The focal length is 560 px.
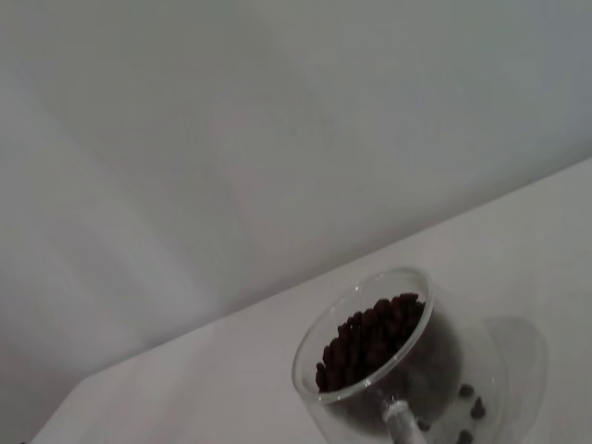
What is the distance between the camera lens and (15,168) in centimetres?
64.1

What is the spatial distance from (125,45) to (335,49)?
194 millimetres

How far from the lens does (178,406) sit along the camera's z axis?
58.0 centimetres

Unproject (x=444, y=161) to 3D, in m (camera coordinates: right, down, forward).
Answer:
(0.124, -0.054, 0.489)

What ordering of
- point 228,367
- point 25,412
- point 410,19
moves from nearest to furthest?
point 410,19 → point 228,367 → point 25,412

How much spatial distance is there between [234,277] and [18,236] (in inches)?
11.47

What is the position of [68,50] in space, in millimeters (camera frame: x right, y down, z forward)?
(-217, -161, 526)

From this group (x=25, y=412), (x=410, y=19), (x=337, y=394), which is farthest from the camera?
(x=25, y=412)

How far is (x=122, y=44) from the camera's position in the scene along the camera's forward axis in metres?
0.507

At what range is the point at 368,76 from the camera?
18.14 inches

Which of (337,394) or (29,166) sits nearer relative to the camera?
(337,394)

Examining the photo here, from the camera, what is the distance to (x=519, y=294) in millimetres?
352

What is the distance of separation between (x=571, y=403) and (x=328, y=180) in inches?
12.43

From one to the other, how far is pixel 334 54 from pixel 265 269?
0.269 metres

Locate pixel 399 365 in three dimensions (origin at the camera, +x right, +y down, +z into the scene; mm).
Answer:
(42, 62, 246)

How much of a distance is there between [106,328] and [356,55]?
553mm

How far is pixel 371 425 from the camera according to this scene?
26.0 centimetres

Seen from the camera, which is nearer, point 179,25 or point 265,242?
point 179,25

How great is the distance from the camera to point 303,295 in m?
0.578

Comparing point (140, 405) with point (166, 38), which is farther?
point (140, 405)

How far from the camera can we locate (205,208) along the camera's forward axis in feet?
1.983

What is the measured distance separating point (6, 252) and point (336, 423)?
627 millimetres

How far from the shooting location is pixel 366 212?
1.794 feet
